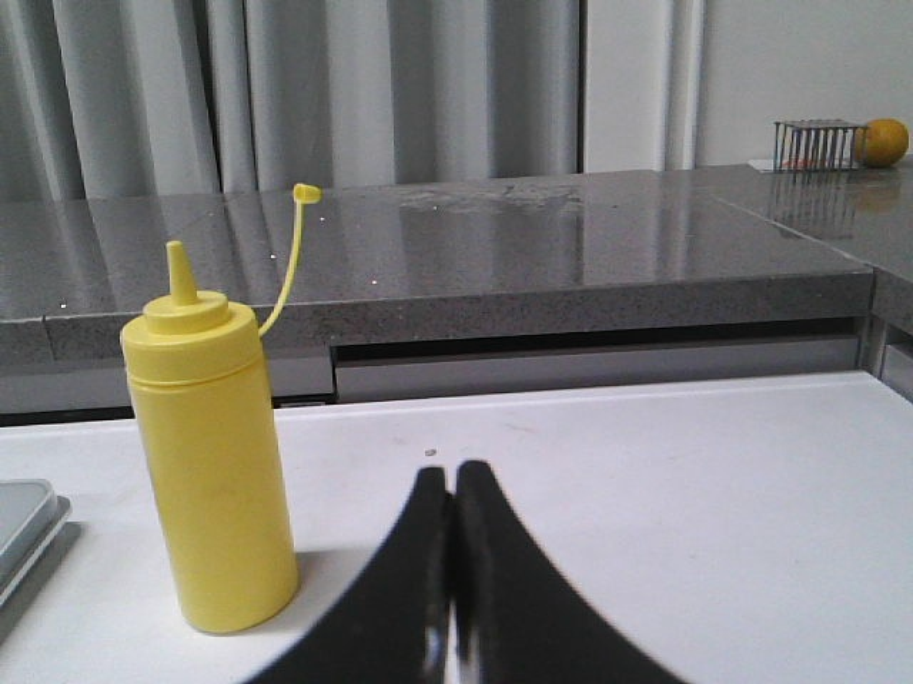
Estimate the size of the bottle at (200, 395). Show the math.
True size ≈ 20.1 cm
Edge pixels: (173, 241), (243, 629)
Size in the image = sqrt((243 - 173)^2 + (629 - 241)^2) = 394 px
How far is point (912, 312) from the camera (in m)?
0.55
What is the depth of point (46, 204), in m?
1.12
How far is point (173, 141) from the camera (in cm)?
113.3
